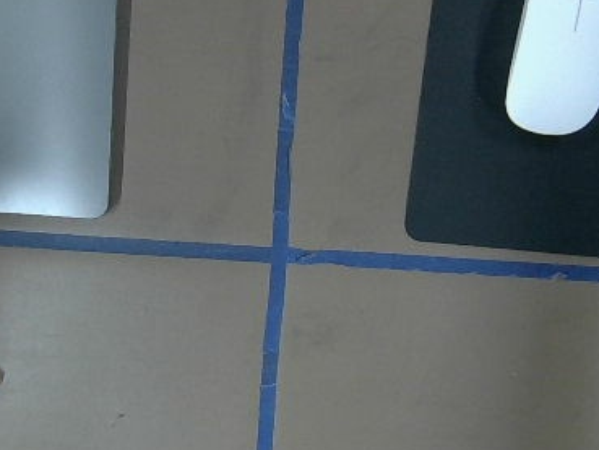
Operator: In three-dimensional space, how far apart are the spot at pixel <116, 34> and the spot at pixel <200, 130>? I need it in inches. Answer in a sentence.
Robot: The Euclidean distance from the spot at pixel <116, 34> to the spot at pixel <200, 130> measures 2.9 inches.
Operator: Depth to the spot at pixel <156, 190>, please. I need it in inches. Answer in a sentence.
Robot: From where the picture was taken, the spot at pixel <156, 190> is about 18.1 inches away.
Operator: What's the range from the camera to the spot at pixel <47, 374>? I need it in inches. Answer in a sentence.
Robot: The spot at pixel <47, 374> sits 18.3 inches from the camera.
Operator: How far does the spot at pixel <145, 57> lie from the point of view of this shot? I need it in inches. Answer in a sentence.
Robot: Measured from the camera, the spot at pixel <145, 57> is 17.9 inches away.
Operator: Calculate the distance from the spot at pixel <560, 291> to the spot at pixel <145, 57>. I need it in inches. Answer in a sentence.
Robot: The distance separating the spot at pixel <560, 291> and the spot at pixel <145, 57> is roughly 11.7 inches.
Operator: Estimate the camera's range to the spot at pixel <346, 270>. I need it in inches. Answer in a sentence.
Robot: From the viewpoint of this photo, the spot at pixel <346, 270> is 18.7 inches away.
